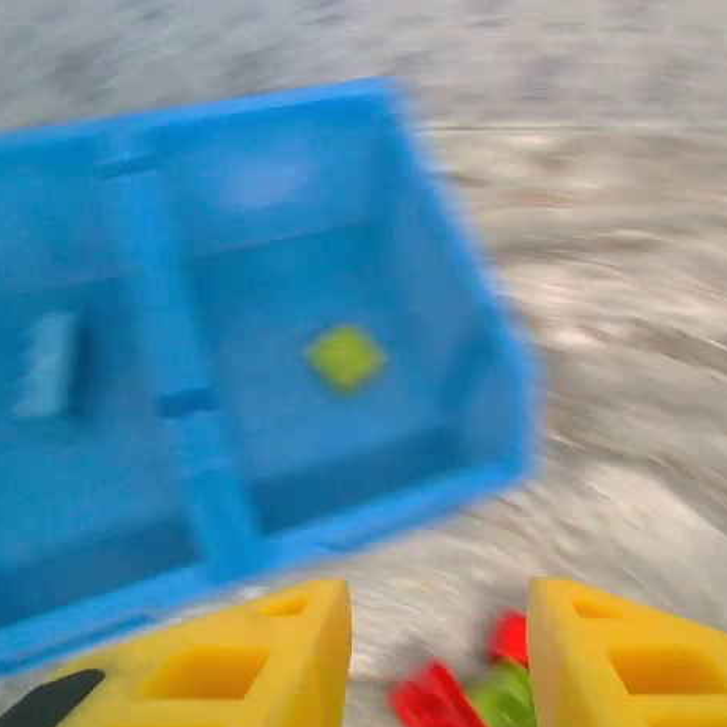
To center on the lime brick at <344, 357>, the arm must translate left.
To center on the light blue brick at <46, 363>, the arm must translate left.
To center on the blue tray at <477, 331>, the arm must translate right.
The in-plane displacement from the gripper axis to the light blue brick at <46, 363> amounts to 21.2 cm left and 6.5 cm down.
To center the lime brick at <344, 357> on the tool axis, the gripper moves 5.6 cm left and 7.8 cm down.
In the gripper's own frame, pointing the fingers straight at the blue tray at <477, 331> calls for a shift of 2.1 cm right and 4.2 cm down.
